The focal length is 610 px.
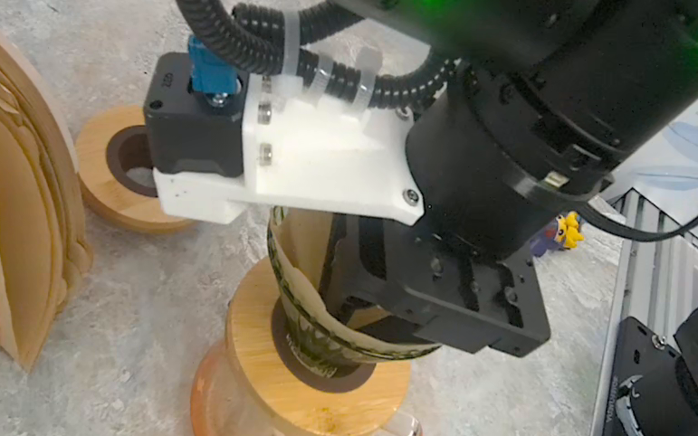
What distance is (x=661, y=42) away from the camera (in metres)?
0.154

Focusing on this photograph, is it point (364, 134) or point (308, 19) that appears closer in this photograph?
point (308, 19)

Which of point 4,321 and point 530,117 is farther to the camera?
point 4,321

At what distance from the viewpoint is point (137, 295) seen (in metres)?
0.396

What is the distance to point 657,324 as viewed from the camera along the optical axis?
62.1 centimetres

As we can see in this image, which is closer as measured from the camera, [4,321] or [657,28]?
[657,28]

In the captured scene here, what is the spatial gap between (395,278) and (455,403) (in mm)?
299

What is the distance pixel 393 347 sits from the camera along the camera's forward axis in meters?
0.262

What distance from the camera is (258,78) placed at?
193 mm

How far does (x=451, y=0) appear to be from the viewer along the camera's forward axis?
0.436 feet

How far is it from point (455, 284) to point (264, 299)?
0.451 ft

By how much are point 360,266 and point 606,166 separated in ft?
0.281

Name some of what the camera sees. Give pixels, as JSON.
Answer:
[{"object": "green glass dripper", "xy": [315, 334]}, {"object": "brown paper coffee filter", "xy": [303, 237]}]

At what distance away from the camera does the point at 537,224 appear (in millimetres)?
206

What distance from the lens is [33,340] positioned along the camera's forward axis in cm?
33.5

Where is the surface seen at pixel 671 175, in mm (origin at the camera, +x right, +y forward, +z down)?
(381, 724, -47)

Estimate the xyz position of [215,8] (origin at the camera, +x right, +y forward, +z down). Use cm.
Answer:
(-3.5, 15.6, -5.1)

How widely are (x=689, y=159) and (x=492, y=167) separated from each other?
2.038 feet
